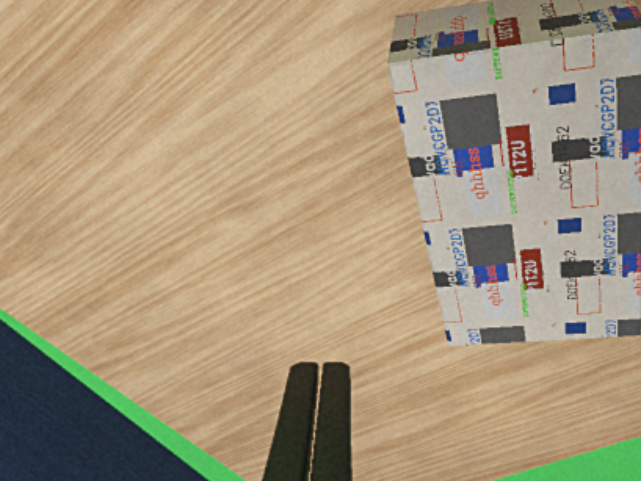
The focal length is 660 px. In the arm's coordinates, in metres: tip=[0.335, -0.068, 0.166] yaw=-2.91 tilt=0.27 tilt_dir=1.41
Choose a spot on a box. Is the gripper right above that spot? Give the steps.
Box: at (528, 160)
Where the gripper would land: (383, 49)
Gap right in the picture: about 0.049 m
Gap up in the picture: about -0.019 m
Picture right, in the arm's axes = (cos(yaw), sin(yaw)) = (cos(-2.91), sin(-2.91)) = (-0.973, -0.230)
Picture up, in the arm's axes = (-sin(yaw), cos(yaw)) = (0.230, -0.973)
Move = gap right * picture right + gap up * picture up = 0.049 * (-0.973, -0.230) + (-0.019) * (0.230, -0.973) = (-0.052, 0.007) m
New position = tip + move = (0.335, -0.068) + (-0.052, 0.007) = (0.283, -0.061) m
Distance to move = sqrt((-0.052)^2 + 0.007^2) = 0.052 m
Lined up (within 0.02 m)? 0.052 >= 0.02, so no
